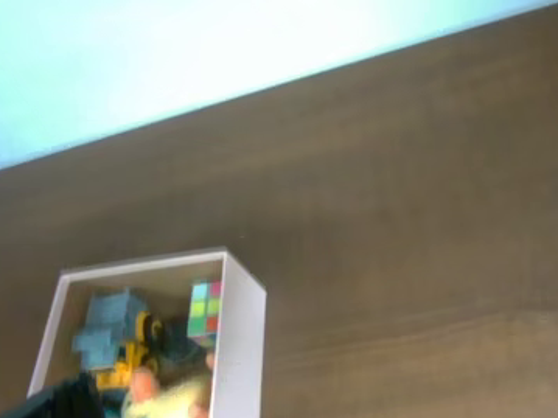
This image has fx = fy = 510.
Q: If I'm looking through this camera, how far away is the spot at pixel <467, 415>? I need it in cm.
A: Roughly 43.5 centimetres from the viewpoint.
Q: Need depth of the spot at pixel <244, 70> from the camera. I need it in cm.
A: Roughly 72.1 centimetres.
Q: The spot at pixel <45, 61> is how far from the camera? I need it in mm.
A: It's about 700 millimetres away.
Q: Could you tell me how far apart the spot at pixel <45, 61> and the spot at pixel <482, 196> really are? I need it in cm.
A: Best guess: 57.9 centimetres.
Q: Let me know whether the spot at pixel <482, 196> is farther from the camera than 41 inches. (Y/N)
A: N
